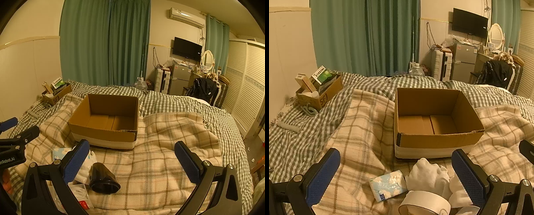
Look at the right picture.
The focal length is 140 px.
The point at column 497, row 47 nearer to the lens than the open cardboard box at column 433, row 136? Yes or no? no
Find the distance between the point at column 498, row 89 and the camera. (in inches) 23.2in
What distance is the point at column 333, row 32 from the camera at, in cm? 99.2cm
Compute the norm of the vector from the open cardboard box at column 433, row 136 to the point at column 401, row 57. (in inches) 90.9in
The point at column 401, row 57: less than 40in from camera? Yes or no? no
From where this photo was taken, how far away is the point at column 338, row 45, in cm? 113.3cm
